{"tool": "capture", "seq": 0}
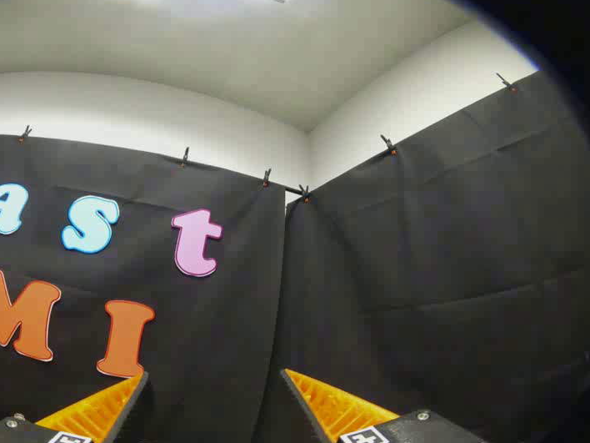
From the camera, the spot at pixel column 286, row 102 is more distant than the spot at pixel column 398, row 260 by 181.2 centimetres.
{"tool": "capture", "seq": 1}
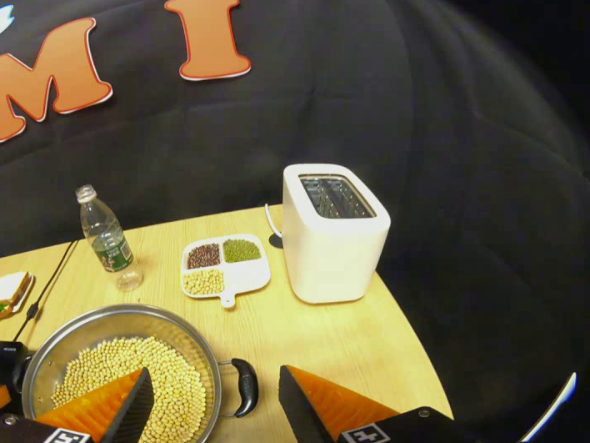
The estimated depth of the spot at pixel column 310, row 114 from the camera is 67.2 centimetres.
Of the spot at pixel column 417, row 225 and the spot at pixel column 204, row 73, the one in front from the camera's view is the spot at pixel column 204, row 73.
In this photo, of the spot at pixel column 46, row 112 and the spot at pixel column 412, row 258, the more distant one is the spot at pixel column 412, row 258.
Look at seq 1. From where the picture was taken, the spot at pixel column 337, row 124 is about 68.9 centimetres away.
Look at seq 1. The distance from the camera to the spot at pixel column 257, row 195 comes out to 79.4 centimetres.
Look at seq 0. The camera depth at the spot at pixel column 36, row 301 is 52.5 centimetres.
